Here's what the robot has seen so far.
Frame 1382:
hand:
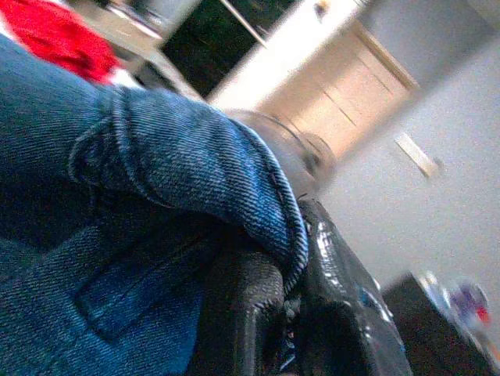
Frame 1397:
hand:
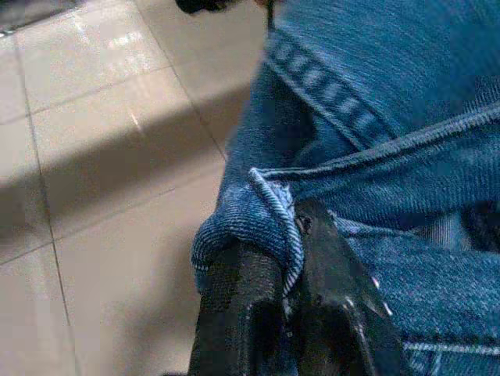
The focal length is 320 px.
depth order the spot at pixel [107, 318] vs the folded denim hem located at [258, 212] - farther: the spot at pixel [107, 318]
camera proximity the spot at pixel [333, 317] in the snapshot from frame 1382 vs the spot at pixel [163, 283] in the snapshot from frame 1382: the spot at pixel [333, 317] in the snapshot from frame 1382
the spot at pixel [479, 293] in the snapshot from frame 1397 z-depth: 81 mm
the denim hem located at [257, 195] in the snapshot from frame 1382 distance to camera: 66 mm
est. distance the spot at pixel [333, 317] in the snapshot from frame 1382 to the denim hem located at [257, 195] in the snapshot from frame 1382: 28 mm
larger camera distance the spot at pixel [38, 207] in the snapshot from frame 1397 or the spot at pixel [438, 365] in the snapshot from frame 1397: the spot at pixel [38, 207] in the snapshot from frame 1397
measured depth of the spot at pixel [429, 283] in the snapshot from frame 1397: 85 mm
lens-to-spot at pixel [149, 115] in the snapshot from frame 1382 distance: 77 mm
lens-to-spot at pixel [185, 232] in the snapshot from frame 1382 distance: 87 mm
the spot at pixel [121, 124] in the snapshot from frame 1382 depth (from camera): 76 mm
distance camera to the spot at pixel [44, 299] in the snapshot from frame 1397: 797 mm
